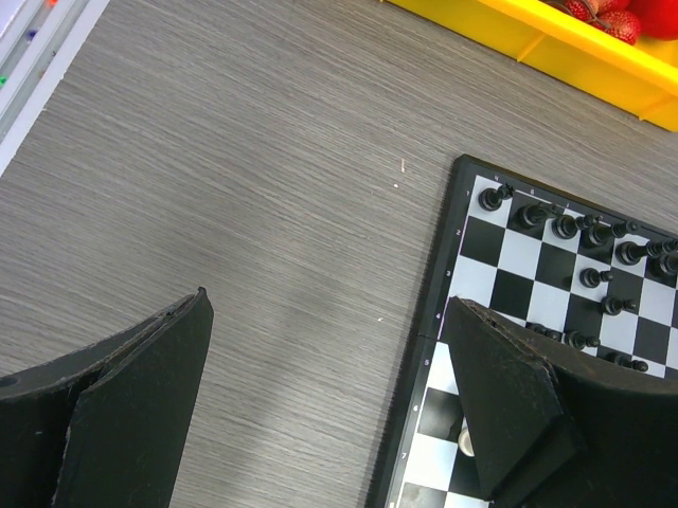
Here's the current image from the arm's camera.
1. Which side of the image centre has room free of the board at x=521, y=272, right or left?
left
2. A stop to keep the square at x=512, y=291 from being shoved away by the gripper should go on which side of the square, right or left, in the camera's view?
right
